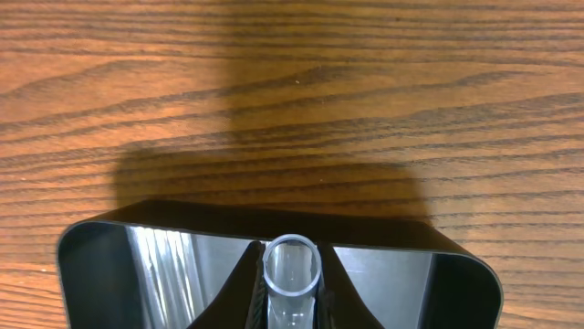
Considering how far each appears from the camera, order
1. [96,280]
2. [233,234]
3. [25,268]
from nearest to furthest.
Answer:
[233,234] → [96,280] → [25,268]

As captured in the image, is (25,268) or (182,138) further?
(25,268)

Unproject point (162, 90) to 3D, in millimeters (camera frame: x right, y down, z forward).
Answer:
(-67, -40, 155)

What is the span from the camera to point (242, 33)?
0.480 ft

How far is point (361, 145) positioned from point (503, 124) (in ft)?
0.231

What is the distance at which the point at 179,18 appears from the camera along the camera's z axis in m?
0.147

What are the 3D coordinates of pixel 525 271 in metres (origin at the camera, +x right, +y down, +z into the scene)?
(0.130, 0.058, 0.164)

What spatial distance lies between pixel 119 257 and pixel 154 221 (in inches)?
1.94

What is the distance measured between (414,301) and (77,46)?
0.225 metres

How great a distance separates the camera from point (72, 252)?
134 mm

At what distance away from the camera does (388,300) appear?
6.49 inches

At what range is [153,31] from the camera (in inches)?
5.89

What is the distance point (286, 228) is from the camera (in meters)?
0.132

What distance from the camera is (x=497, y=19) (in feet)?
0.448

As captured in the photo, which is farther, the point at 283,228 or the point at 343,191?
the point at 343,191

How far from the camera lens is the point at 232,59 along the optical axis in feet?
0.481

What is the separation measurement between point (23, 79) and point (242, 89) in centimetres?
12.1
